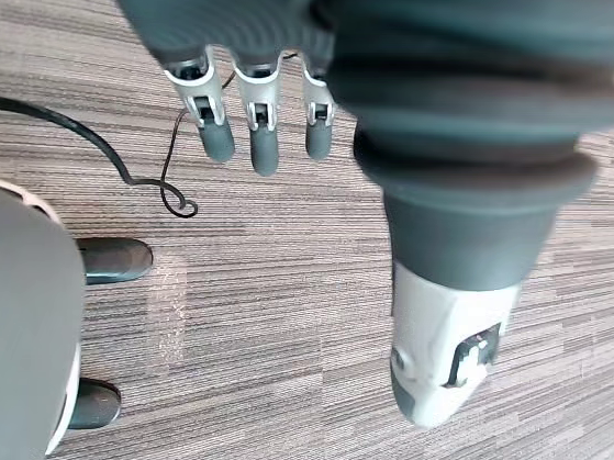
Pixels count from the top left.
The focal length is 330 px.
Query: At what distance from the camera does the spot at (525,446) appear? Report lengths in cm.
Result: roughly 88.2 centimeters
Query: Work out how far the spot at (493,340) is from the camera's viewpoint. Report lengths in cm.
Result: roughly 7.2 centimeters
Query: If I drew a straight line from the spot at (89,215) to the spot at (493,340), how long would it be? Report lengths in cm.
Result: roughly 57.6 centimeters
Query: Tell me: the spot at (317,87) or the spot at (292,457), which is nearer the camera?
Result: the spot at (317,87)
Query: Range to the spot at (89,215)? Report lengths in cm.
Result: roughly 51.2 centimeters
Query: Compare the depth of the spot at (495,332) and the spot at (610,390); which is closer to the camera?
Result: the spot at (495,332)
